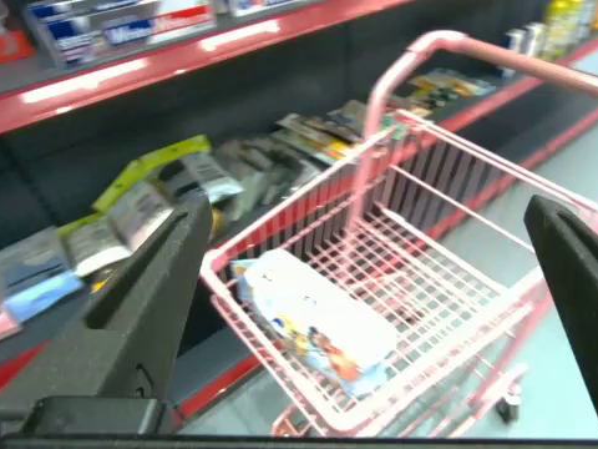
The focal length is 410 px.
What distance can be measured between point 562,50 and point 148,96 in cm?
149.4

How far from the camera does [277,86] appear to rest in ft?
3.564

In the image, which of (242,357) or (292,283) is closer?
(292,283)

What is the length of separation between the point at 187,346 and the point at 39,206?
515 millimetres

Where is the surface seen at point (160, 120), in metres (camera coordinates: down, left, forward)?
(-0.236, 0.315, 0.953)

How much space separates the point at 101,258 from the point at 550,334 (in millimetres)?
1245

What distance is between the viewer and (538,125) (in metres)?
1.644

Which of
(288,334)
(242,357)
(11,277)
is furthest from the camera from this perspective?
(242,357)

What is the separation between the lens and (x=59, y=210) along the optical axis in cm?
92.5

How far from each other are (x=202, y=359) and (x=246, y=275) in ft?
2.147

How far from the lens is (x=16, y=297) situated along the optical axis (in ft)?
2.653

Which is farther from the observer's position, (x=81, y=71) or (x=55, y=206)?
(x=55, y=206)

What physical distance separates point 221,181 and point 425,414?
766 mm

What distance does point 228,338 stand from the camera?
1.155 meters

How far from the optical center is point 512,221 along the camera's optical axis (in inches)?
58.85

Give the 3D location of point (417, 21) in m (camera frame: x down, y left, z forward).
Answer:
(-0.635, -0.373, 1.241)

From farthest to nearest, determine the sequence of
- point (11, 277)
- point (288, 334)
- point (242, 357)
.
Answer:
point (242, 357), point (11, 277), point (288, 334)

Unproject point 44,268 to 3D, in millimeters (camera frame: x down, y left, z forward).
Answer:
(90, 512, 859)

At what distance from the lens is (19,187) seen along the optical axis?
33.75 inches

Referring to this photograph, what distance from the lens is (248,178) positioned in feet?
3.166

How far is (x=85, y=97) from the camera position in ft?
1.915

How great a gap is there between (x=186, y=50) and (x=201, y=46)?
0.96 inches

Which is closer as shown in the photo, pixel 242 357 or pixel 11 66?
pixel 11 66
